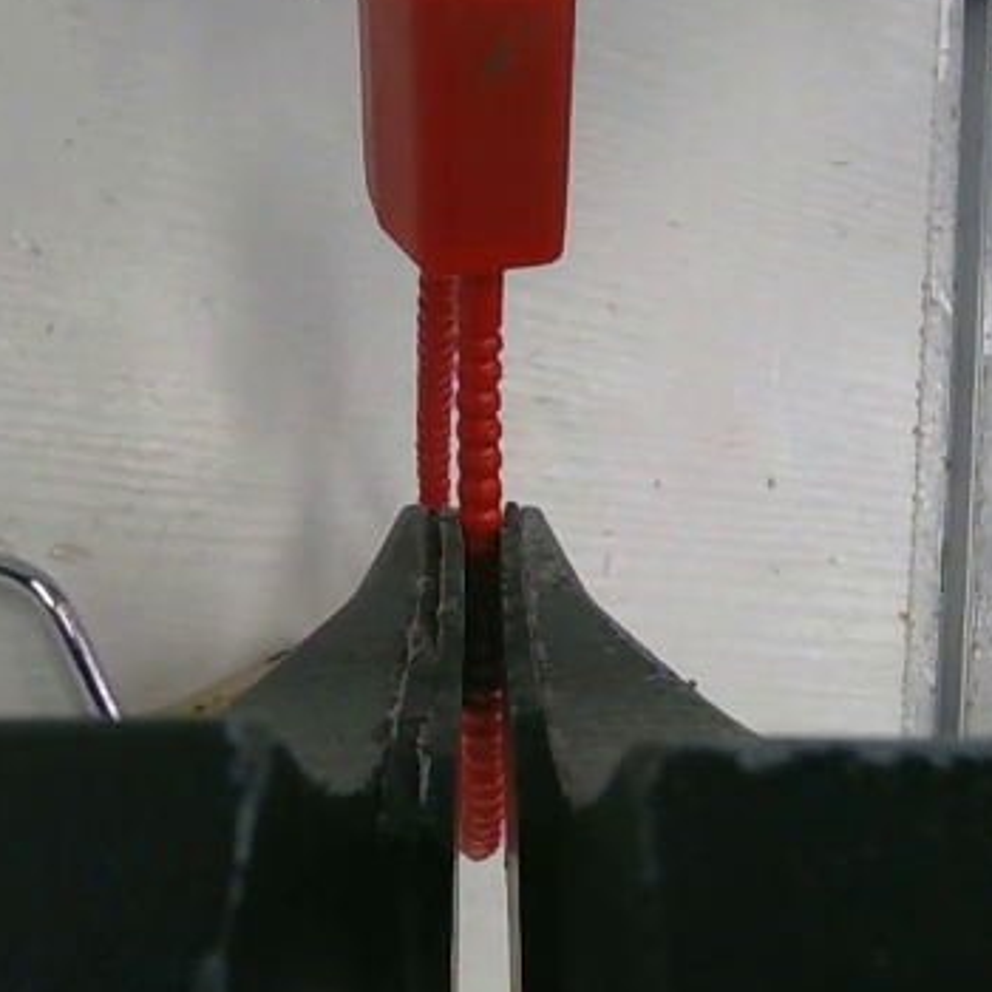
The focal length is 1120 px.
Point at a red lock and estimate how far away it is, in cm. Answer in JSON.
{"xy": [463, 49], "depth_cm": 10.8}
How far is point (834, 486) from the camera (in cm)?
26.3
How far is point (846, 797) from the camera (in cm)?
3.3
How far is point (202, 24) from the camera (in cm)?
23.0
